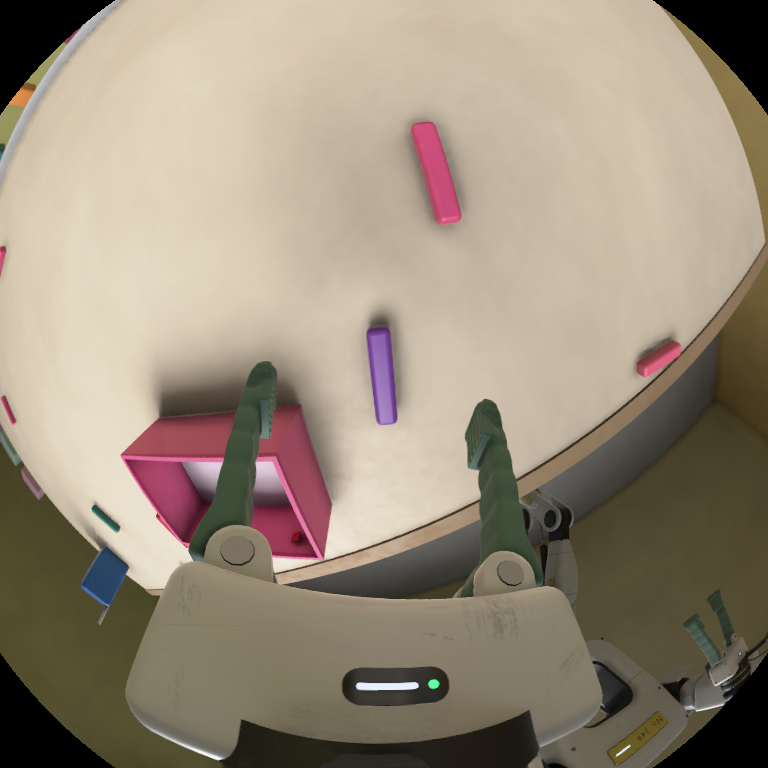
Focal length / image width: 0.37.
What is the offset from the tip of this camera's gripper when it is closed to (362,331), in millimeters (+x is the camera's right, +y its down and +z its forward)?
(-15, -61, 87)

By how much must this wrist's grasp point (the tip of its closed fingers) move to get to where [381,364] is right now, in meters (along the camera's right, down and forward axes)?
(0.003, -0.029, 0.077)

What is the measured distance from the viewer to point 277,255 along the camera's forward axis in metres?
0.230

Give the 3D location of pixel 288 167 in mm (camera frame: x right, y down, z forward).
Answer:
(-87, -198, 195)

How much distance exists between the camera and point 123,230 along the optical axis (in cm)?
19.7

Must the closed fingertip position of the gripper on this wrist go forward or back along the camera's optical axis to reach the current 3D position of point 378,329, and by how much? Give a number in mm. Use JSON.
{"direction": "forward", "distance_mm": 67}

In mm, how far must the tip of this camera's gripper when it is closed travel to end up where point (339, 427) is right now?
142

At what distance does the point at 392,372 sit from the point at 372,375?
0.019 meters

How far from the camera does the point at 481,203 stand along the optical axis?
21.2cm

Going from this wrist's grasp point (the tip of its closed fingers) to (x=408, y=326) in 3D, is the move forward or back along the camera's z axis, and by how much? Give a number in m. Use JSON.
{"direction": "forward", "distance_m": 0.085}

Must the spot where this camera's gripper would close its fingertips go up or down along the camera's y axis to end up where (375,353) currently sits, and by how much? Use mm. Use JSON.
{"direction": "up", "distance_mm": 39}

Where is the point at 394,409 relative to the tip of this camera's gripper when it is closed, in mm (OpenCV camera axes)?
(15, 13, 98)

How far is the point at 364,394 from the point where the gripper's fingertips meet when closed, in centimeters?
11.5

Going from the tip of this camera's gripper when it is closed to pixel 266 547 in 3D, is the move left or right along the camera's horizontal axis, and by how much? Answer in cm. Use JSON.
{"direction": "left", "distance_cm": 2.5}

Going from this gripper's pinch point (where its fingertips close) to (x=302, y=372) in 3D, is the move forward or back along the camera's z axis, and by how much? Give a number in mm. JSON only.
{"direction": "forward", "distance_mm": 103}

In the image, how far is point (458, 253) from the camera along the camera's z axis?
233 mm

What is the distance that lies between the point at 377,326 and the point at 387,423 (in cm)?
9.7

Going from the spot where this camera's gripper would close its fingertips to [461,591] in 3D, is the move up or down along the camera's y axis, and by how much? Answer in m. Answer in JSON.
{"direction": "down", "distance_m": 0.057}

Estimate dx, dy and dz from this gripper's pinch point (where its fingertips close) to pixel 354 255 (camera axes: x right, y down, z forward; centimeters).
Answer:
(-2.1, -12.6, 5.7)
